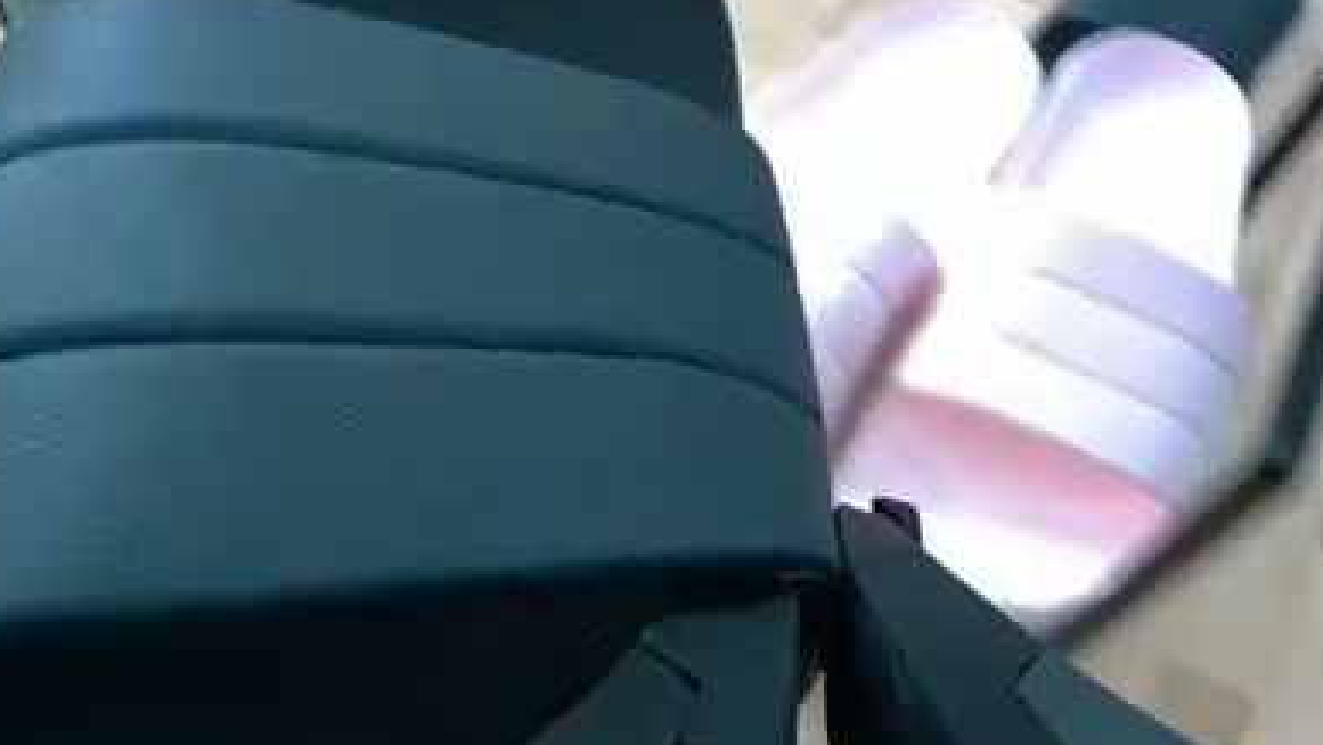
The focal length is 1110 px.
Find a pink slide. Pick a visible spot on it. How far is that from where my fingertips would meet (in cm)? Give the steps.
Where the fingertips would meet: pixel (827, 565), depth ≈ 11.0 cm
Pink slide: pixel (1040, 432), depth ≈ 32.2 cm
Ahead = object depth - fingertip depth = 32.2 - 11.0 = 21.2 cm
Right of the fingertips ≈ 8.2 cm
Down from the fingertips ≈ -0.2 cm
Straight-line distance = √(ahead² + right² + down²) = √(21.2² + 8.2² + (-0.2)²) = 22.7 cm
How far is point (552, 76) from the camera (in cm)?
11.2
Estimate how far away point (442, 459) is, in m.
0.087
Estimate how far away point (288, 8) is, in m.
0.103
